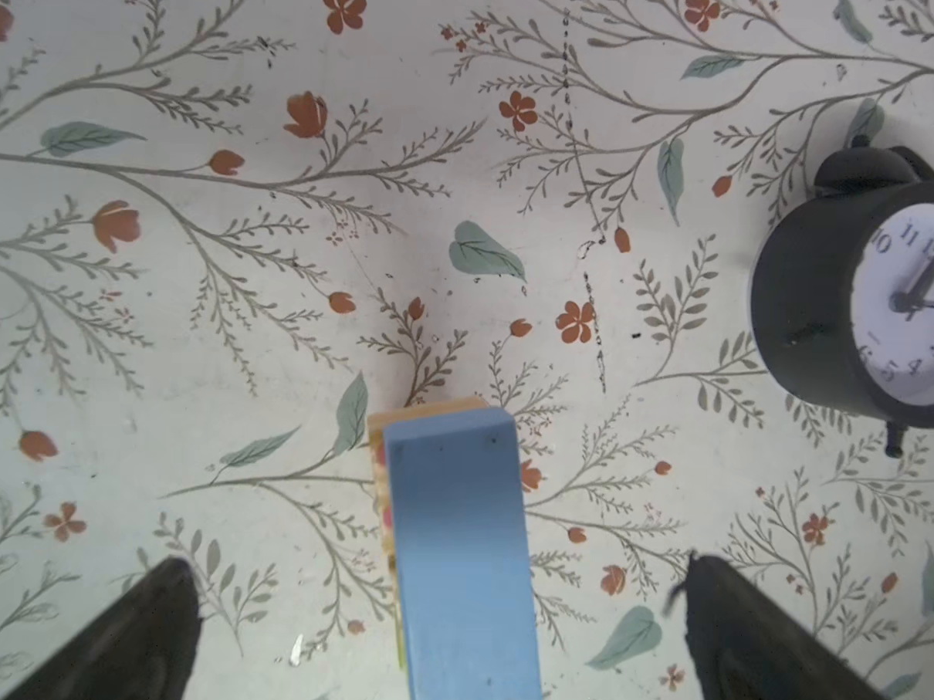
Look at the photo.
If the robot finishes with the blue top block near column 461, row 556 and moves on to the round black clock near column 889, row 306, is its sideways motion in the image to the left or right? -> right
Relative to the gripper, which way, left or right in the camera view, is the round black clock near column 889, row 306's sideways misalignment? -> right
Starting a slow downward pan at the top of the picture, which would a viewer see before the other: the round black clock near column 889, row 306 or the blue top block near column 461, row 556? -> the round black clock
